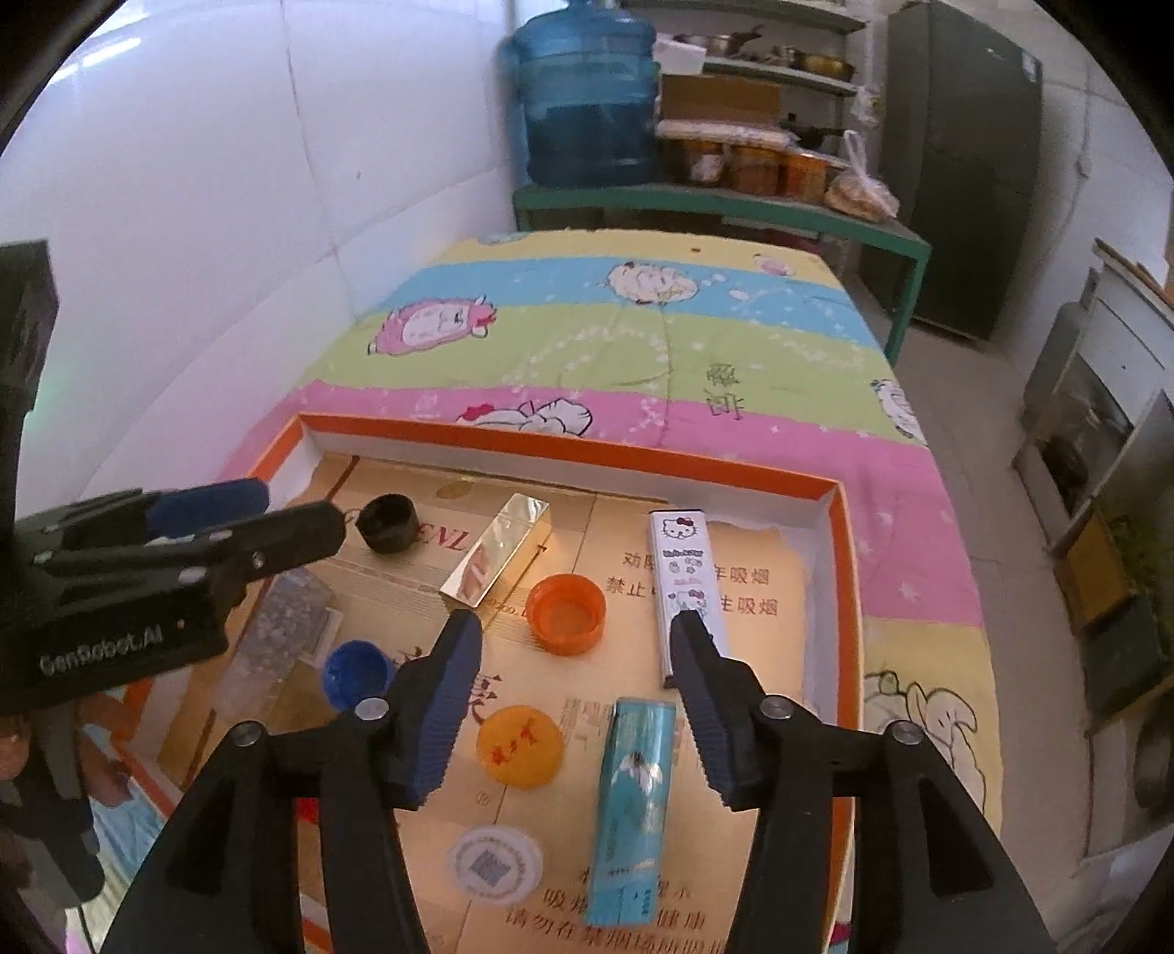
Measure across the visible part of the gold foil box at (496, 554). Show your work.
True size: about 2.3 cm
Edge pixels: (477, 540), (522, 574)
Size in the image = sqrt((522 - 477)^2 + (574 - 540)^2) = 56 px
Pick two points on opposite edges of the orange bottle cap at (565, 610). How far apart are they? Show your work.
True size: about 3.3 cm
Edge pixels: (565, 573), (565, 657)
Size in the image = 657 - 573 = 84 px
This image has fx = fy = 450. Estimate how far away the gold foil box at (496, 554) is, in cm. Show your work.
Distance = focal length * true size / size in the image = 450 * 2.3 / 56 = 18.5 cm
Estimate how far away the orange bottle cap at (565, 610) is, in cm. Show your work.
Distance = focal length * true size / size in the image = 450 * 3.3 / 84 = 17.7 cm
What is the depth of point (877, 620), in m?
0.167
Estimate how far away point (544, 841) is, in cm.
12.2
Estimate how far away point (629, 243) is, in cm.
47.4
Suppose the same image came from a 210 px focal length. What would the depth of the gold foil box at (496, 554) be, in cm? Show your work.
Distance = focal length * true size / size in the image = 210 * 2.3 / 56 = 8.6 cm
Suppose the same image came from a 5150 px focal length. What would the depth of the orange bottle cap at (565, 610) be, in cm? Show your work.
Distance = focal length * true size / size in the image = 5150 * 3.3 / 84 = 202.3 cm
